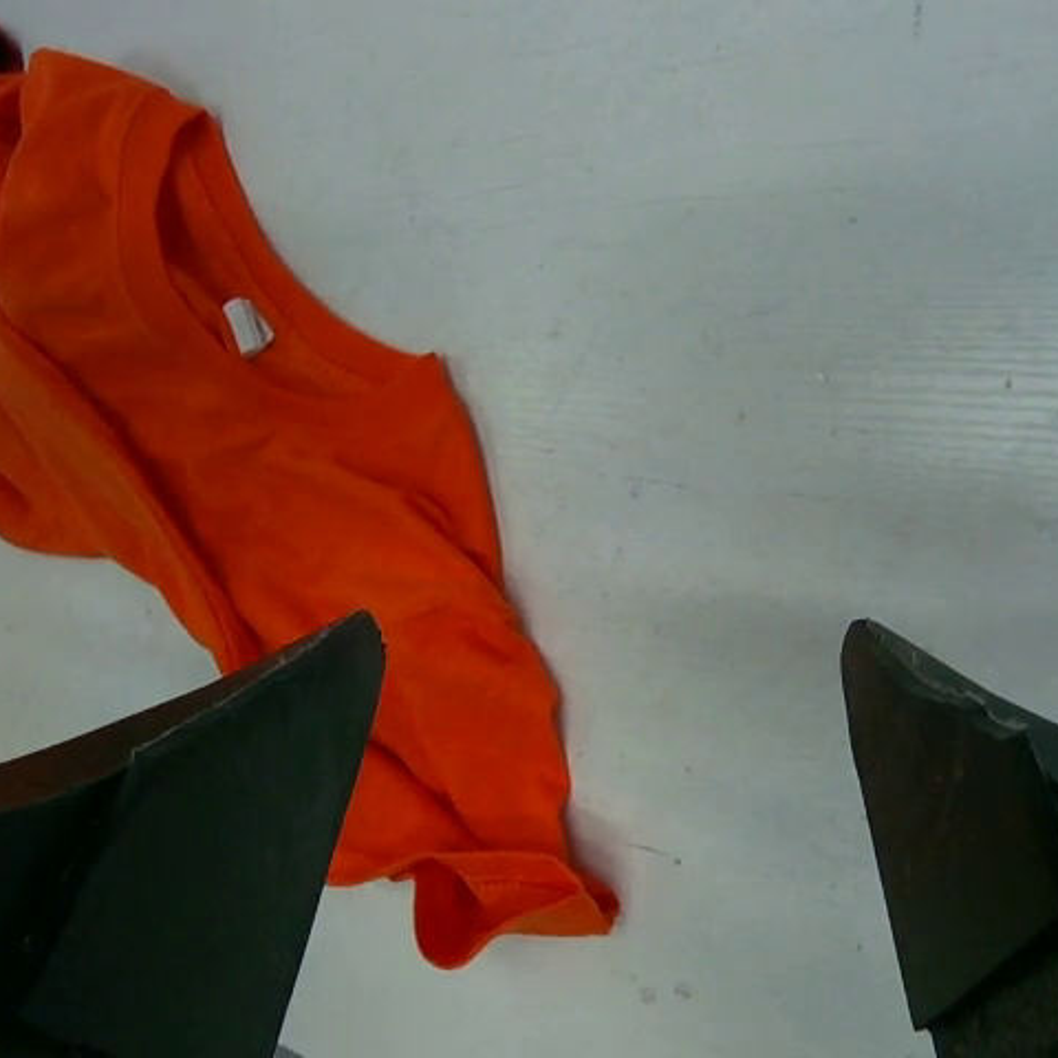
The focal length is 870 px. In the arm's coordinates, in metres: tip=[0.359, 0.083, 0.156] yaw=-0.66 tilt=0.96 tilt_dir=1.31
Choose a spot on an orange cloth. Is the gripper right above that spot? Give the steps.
Orange cloth: pixel (296, 486)
Where the gripper would land: (843, 582)
Error right in the image ≈ -0.245 m
Error up in the image ≈ 0.033 m
Image right, in the arm's axes = (cos(yaw), sin(yaw)) = (cos(-0.66), sin(-0.66)) = (0.790, -0.613)
Image up, in the arm's axes = (-sin(yaw), cos(yaw)) = (0.613, 0.790)
Move = error right * image right + error up * image up = -0.245 * (0.790, -0.613) + 0.033 * (0.613, 0.790) = (-0.173, 0.176) m
Goal = tip + move = (0.359, 0.083) + (-0.173, 0.176) = (0.186, 0.259) m
Length of the move = sqrt((-0.173)^2 + 0.176^2) = 0.247 m
Lined up (within 0.02 m)? 0.247 >= 0.02, so no
